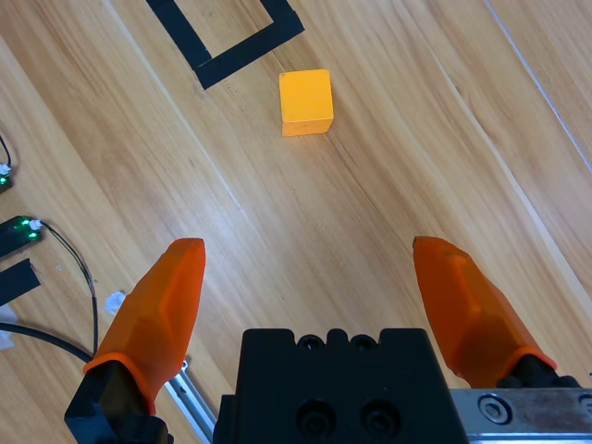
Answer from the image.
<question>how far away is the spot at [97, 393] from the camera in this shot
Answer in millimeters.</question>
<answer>Approximately 76 millimeters</answer>
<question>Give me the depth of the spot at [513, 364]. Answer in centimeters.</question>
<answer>Approximately 9.1 centimeters</answer>
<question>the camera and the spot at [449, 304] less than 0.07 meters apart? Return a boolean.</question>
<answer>False</answer>
